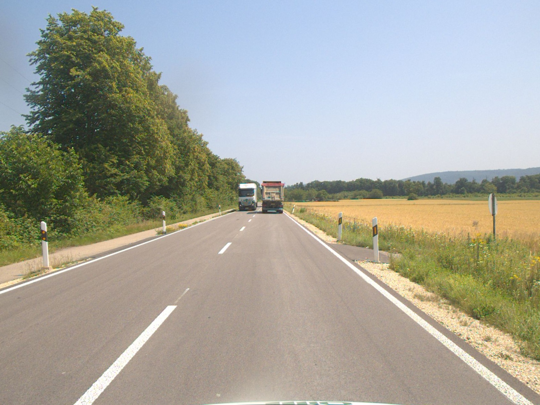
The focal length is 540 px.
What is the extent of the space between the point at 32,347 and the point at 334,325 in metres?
3.47

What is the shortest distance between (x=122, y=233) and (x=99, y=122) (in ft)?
45.6

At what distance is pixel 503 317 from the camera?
24.0ft

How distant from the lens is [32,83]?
140ft

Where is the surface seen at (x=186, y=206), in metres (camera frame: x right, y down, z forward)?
(-9.90, 0.49, 64.57)

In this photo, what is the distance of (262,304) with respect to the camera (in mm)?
8118

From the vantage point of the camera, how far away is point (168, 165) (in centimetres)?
4882

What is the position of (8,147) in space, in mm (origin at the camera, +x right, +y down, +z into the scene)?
(-11804, -2347, 24824)

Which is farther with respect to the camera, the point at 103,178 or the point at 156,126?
the point at 156,126

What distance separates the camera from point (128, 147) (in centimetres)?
4433

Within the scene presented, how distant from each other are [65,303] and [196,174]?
202ft

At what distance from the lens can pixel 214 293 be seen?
905cm

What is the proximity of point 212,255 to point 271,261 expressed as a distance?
7.66 feet

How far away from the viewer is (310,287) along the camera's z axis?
9659 mm

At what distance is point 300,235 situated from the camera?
23772 millimetres

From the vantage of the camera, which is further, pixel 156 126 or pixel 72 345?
pixel 156 126

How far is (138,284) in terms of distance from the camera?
405 inches

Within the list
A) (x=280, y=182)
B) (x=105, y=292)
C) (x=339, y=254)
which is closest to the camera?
(x=105, y=292)

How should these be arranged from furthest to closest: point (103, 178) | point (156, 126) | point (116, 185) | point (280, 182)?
point (280, 182) > point (156, 126) > point (116, 185) > point (103, 178)

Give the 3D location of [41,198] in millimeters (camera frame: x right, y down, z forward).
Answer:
(-9959, -181, 23931)

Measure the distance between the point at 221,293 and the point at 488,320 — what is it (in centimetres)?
408

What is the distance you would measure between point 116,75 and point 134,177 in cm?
925
